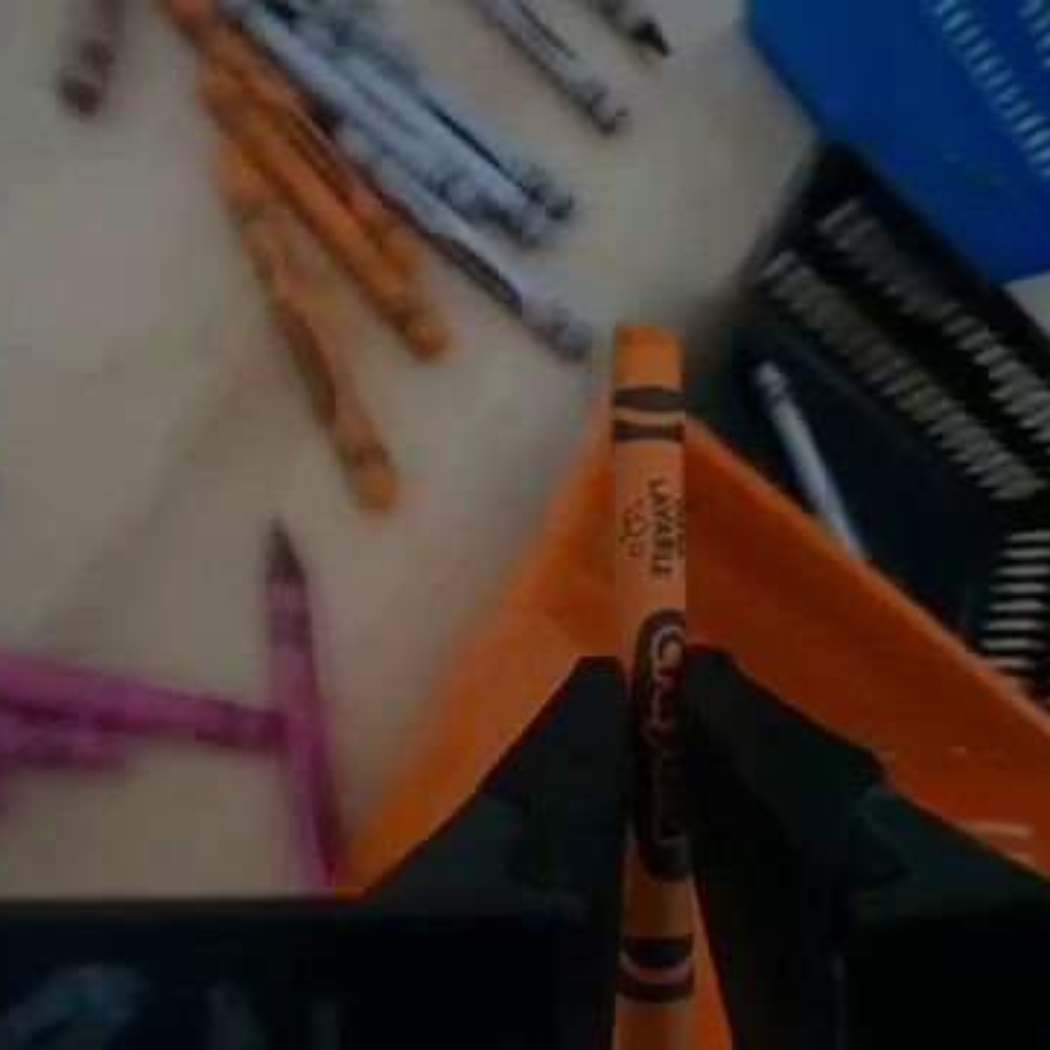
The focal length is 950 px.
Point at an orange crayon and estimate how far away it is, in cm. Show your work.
Position in the image: (249, 193)
Endpoints: (226, 140), (386, 509)
Size in the image = √((386 - 226)² + (509 - 140)²) = 402 px
True size ≈ 9.2 cm
Depth = focal length × true size / size in the image = 950 × 9.2 / 402 = 21.7 cm
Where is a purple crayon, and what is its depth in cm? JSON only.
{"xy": [39, 686], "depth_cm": 16.8}
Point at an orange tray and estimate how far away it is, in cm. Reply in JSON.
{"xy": [823, 631], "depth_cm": 22.0}
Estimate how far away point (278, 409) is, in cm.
21.0
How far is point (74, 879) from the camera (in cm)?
17.0
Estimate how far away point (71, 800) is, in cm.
17.3
